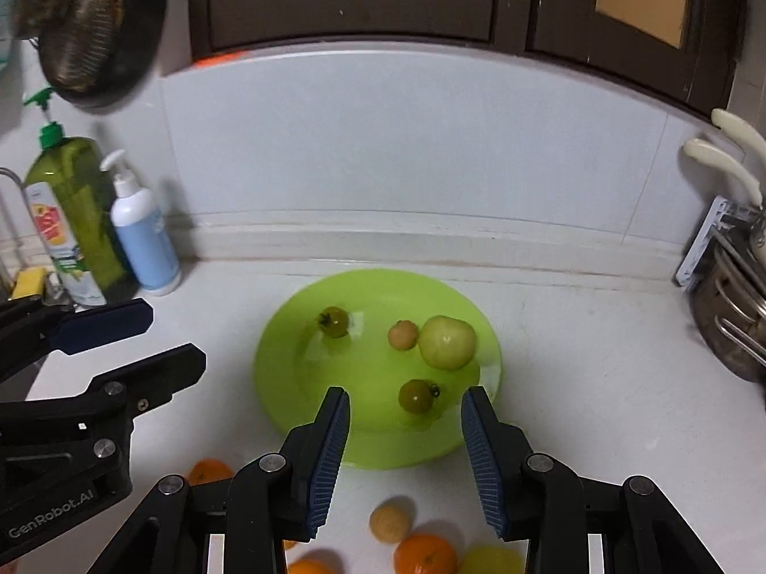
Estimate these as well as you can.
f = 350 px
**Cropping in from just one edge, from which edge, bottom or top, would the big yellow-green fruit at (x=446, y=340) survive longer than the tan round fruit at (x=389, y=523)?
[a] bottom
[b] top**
a

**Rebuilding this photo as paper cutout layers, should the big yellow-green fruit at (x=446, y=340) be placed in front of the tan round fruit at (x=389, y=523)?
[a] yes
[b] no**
b

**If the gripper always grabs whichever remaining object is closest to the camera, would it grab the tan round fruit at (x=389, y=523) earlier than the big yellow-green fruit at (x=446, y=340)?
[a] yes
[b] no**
a

